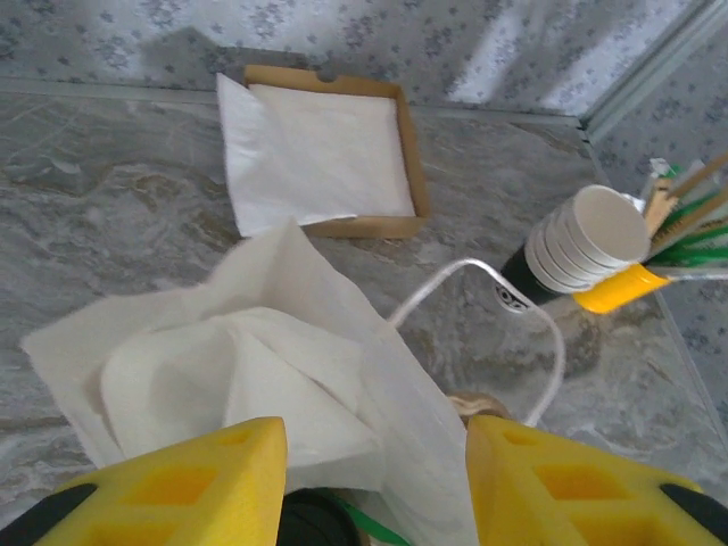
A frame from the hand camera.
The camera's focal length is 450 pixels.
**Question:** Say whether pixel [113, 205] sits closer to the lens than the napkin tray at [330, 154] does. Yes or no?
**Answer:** yes

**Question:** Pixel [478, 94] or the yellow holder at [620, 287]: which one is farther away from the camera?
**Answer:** pixel [478, 94]

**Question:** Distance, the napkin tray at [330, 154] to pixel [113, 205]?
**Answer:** 25.7 cm

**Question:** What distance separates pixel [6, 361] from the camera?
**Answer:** 39.8 cm

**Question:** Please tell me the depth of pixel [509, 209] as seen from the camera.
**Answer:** 65.3 cm

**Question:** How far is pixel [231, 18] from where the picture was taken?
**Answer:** 52.2 cm

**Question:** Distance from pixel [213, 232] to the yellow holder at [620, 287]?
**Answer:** 49.9 cm

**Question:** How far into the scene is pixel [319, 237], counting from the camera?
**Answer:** 54.2 cm

